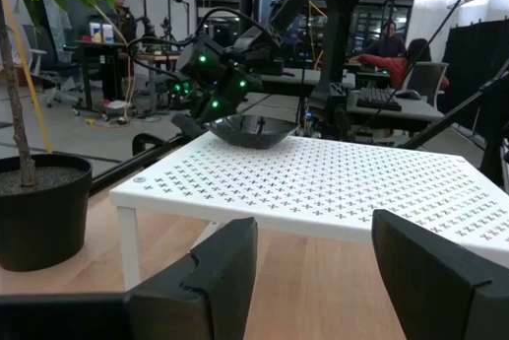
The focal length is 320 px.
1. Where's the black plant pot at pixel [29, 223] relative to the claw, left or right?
left
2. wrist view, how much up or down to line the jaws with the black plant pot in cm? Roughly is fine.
down: 11 centimetres
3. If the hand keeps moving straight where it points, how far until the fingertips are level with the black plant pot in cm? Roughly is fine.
18 centimetres
